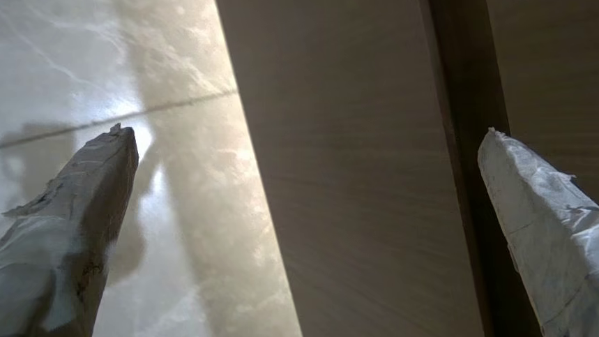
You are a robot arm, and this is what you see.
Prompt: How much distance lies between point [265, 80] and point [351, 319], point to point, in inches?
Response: 7.7 inches

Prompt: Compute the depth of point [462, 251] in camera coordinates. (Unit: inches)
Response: 8.1 inches

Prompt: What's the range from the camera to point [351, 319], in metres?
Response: 0.341 metres

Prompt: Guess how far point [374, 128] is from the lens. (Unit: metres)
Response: 0.241 metres

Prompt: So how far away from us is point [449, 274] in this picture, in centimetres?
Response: 22.0 centimetres

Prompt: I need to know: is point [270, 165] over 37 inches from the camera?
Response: no

